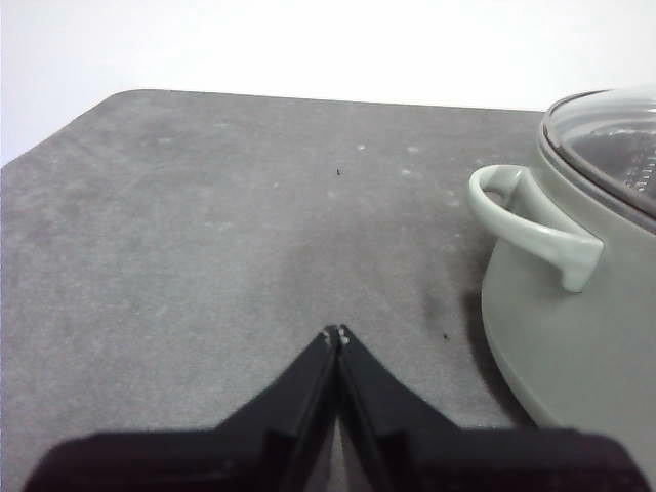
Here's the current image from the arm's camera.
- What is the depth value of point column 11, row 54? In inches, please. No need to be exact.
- Approximately 27 inches.
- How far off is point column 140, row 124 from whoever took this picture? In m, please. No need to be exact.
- Around 0.60 metres.
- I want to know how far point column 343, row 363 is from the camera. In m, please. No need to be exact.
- Roughly 0.11 metres.
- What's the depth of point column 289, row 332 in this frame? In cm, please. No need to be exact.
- It's about 30 centimetres away.
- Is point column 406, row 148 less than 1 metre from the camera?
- Yep.
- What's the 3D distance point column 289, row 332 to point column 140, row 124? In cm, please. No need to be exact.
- It's about 43 centimetres.
